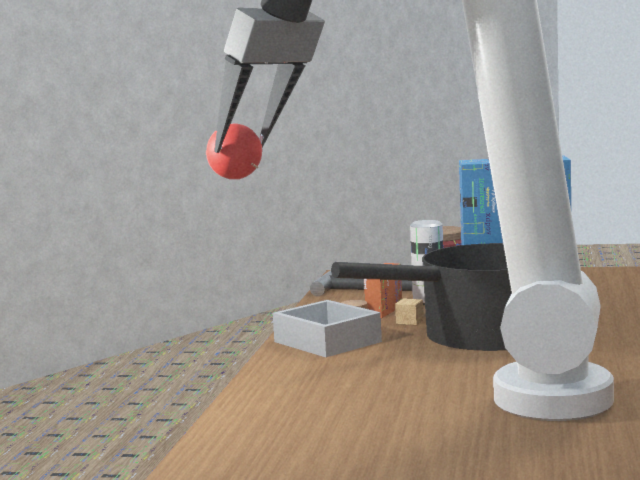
Which one is deeper in the image, the surface at (446,219) or the tray @ (328,335)? Tell me briefly.
=> The surface at (446,219) is further away.
Can you measure the surface at (446,219) to the surface at (624,352) in meters? Tell me briefly.
=> Looks like 4.51 metres.
What is the direct line distance between the surface at (403,345) and the tray @ (328,335) in meters? Tell me briefly.
=> Best guess: 0.12 metres.
What's the depth to the cube @ (409,311) in meters? Tell me briefly.
=> About 1.71 metres.
How far is the surface at (588,305) to the cube @ (409,311) in meters? Tell me briefly.
=> Best guess: 0.50 metres.
